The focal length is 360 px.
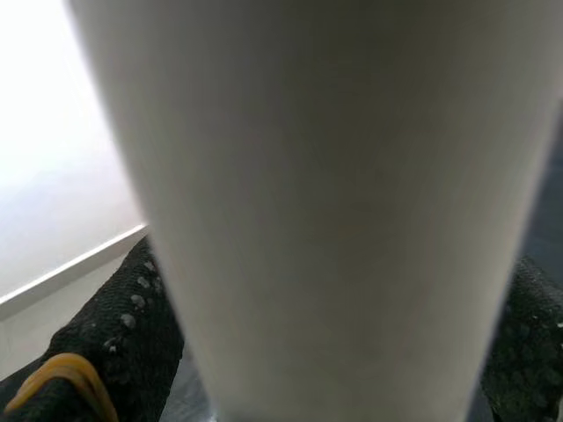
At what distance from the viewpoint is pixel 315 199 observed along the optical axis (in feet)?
0.143

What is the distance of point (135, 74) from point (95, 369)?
45mm

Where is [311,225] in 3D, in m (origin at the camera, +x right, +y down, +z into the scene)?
(0.004, 0.002, 0.045)

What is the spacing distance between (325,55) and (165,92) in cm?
2.0

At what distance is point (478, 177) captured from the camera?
0.149ft

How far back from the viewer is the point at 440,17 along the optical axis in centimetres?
3.5

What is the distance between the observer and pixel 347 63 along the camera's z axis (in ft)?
0.121

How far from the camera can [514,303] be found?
64 millimetres

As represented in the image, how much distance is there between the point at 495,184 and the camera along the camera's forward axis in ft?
0.155

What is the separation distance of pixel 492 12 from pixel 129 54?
0.045m

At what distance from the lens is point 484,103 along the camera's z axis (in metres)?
0.041

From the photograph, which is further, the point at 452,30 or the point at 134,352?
the point at 134,352

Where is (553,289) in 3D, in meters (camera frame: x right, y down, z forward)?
(0.048, 0.014, 0.062)

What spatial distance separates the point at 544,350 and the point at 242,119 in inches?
2.38

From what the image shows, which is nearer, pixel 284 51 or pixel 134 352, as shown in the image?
pixel 284 51

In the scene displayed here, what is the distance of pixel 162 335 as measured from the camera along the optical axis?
6.6 cm

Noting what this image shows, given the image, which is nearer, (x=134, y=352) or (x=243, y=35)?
(x=243, y=35)

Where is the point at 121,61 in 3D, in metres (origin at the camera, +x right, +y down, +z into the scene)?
(-0.022, -0.021, 0.051)

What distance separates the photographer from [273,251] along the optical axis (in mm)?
48

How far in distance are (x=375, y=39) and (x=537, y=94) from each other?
24 millimetres
